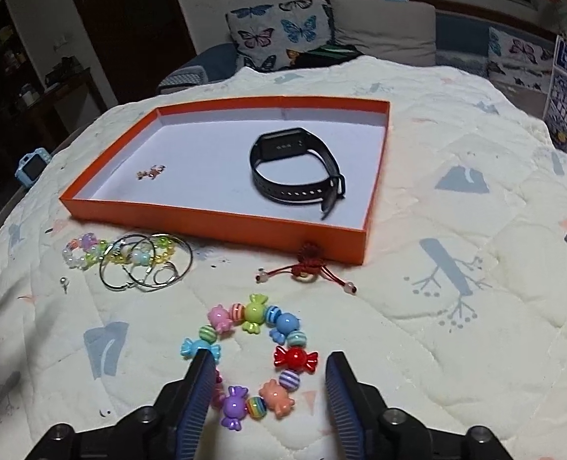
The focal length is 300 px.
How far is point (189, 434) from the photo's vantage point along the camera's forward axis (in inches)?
2.68

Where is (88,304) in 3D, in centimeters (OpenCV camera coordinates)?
(-14.6, 5.1, 18.8)

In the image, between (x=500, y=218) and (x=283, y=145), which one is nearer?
(x=500, y=218)

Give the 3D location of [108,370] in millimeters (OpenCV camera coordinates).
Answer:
(-106, 81, 146)

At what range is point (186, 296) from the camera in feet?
0.589

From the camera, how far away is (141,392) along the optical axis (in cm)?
13.5

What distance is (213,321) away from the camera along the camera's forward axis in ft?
0.512

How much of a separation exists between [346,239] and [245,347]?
8.0cm

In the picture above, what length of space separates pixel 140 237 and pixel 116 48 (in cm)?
260.8

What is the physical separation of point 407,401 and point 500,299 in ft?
0.268

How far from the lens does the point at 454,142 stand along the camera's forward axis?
0.251 meters

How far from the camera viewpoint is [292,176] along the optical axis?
249mm

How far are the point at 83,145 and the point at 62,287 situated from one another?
1.234 ft

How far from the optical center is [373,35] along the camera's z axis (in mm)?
1450

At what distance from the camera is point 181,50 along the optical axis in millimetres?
1943

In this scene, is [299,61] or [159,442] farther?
[299,61]

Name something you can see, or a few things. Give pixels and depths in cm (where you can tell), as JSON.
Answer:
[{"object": "pastel bead bracelet", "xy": [89, 251]}, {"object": "small rose-gold chain", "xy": [151, 172]}, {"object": "red knotted cord", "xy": [309, 268]}, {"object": "pearl stud", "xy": [63, 284], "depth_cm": 20.7}, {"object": "cream quilt", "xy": [489, 281], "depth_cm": 14.7}, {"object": "orange tray", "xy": [218, 226], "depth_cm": 19.6}]

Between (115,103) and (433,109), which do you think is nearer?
(433,109)
